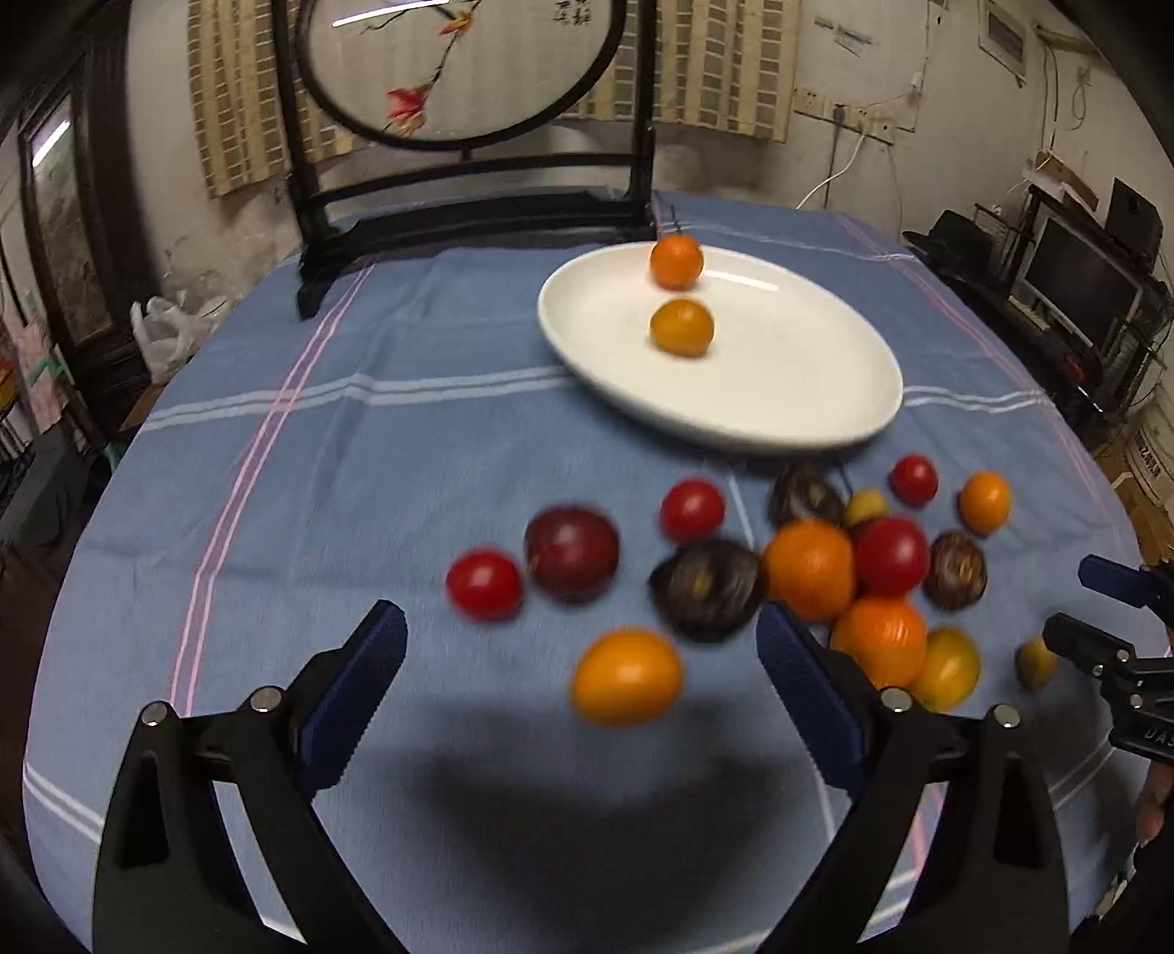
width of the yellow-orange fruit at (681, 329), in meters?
approximately 0.041 meters
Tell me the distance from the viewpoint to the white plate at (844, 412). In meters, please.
approximately 0.256 meters
